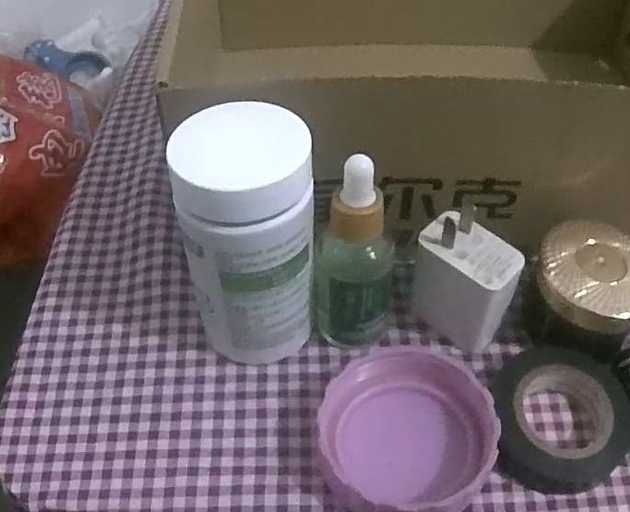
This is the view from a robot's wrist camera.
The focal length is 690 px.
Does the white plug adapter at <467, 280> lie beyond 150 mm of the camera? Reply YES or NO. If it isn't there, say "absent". YES.
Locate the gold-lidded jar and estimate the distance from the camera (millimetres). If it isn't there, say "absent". <594, 290>, 269 mm
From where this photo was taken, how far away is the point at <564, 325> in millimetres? 278
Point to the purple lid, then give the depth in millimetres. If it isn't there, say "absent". <407, 437>, 267 mm
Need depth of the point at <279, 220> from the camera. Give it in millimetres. 240
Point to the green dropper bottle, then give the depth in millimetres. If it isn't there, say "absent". <356, 267>, 264 mm
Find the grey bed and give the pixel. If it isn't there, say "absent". absent
